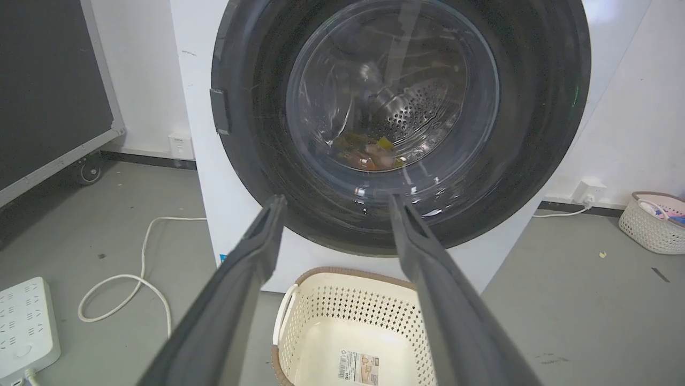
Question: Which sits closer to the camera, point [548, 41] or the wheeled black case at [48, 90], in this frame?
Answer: point [548, 41]

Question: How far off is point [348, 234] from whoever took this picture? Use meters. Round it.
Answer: about 0.46 meters

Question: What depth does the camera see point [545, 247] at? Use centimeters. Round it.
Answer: about 90 centimeters

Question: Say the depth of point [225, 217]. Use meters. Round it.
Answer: about 0.51 meters

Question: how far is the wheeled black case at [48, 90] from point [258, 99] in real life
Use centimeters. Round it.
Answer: about 81 centimeters

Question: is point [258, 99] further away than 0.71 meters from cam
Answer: nope

